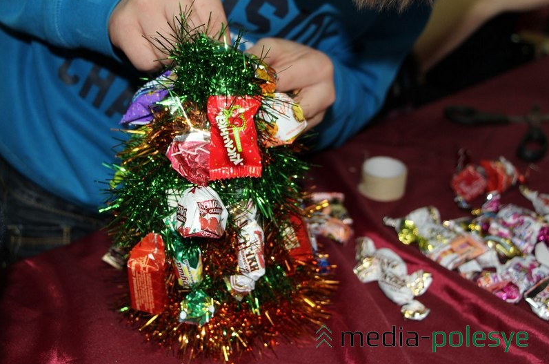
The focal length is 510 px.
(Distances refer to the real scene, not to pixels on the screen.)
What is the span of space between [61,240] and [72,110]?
220 mm

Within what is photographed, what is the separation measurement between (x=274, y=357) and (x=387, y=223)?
32 cm

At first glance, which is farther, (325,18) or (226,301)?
(325,18)

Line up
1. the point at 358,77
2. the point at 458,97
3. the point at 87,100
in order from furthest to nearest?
the point at 458,97 > the point at 358,77 > the point at 87,100

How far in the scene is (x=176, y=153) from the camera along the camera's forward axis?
533 millimetres

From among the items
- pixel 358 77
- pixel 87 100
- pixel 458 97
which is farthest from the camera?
pixel 458 97

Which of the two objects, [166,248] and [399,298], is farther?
[399,298]

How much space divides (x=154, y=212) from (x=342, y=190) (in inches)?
17.2

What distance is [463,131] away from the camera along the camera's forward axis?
3.65 ft

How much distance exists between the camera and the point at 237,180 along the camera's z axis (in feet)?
1.87

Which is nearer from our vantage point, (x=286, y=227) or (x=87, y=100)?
(x=286, y=227)

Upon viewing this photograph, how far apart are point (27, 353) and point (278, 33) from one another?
0.57 m

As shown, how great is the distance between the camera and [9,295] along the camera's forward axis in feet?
2.25

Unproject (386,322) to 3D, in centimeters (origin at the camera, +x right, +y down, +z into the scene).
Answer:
(14, 18, 65)

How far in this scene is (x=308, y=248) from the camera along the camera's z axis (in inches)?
25.0

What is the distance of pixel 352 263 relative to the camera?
76 centimetres

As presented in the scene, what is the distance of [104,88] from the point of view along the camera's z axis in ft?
2.58

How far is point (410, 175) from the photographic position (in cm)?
97

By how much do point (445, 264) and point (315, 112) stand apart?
0.29m

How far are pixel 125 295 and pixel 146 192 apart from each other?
17 centimetres

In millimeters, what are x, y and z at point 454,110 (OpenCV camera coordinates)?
(408, -162, 1160)

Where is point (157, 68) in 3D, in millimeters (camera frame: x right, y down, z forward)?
(-136, -132, 599)

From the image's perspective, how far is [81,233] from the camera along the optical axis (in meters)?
0.87
